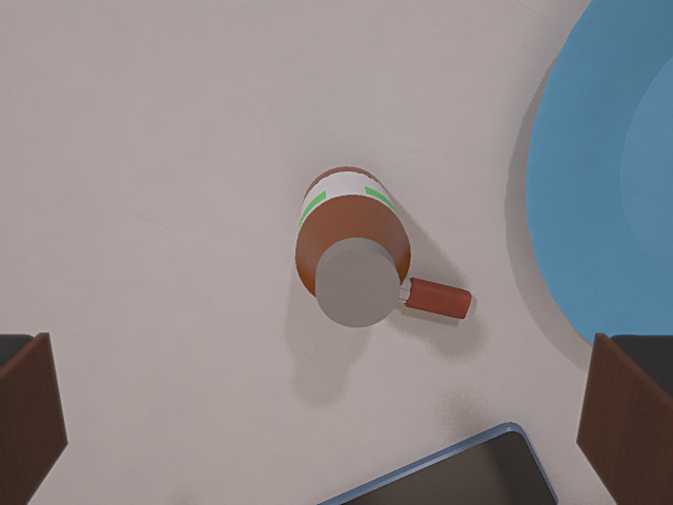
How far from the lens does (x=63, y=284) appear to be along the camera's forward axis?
31.2 centimetres

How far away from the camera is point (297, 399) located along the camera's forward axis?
339 millimetres

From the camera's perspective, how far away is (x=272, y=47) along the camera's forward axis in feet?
0.900

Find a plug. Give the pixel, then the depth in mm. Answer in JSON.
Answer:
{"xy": [434, 298], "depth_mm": 306}

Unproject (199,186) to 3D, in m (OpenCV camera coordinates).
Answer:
(-0.072, -0.035, 0.296)

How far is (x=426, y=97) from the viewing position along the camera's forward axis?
0.929ft

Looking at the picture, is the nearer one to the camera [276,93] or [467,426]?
[276,93]

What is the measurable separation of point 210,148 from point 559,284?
19.6 centimetres

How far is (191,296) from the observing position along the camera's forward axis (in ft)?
1.036

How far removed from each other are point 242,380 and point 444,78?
0.204 metres

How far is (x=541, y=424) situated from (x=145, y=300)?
0.250 m

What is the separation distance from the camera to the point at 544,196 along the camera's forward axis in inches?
11.05

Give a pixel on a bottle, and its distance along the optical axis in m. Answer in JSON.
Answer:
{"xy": [351, 247], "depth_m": 0.193}

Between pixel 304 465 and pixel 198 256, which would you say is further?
pixel 304 465

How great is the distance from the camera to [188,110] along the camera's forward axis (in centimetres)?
28.3

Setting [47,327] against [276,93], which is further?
[47,327]

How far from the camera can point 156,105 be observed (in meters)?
0.282

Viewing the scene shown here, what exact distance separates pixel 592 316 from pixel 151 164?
0.249 meters

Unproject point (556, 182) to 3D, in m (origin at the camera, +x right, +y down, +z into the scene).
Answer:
(0.111, -0.035, 0.282)
